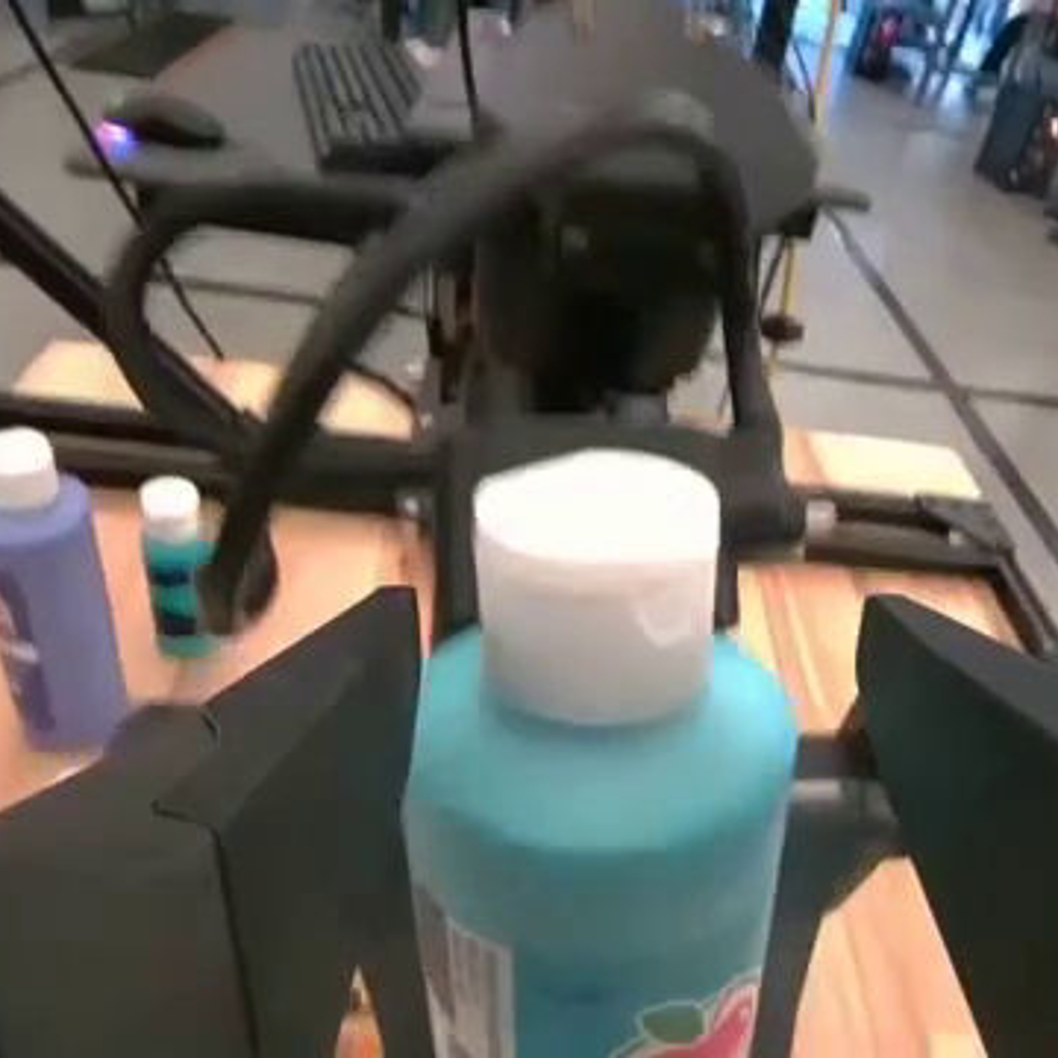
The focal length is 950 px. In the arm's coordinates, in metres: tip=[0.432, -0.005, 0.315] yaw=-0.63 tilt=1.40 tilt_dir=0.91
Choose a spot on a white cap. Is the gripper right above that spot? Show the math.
White cap: at (595, 577)
Going straight down, the gripper lands at: (657, 695)
Error right in the picture ≈ -0.009 m
Error up in the picture ≈ 0.004 m
Picture right, in the arm's axes = (cos(yaw), sin(yaw)) = (cos(-0.63), sin(-0.63)) = (0.808, -0.589)
Picture up, in the arm's axes = (-sin(yaw), cos(yaw)) = (0.589, 0.808)
Move = error right × picture right + error up × picture up = -0.009 × (0.808, -0.589) + 0.004 × (0.589, 0.808) = (-0.005, 0.009) m
Goal = tip + move = (0.432, -0.005) + (-0.005, 0.009) = (0.427, 0.004) m
Distance to move = √((-0.005)² + 0.009²) = 0.010 m
Lined up (within 0.02 m)? 0.010 < 0.02, so yes
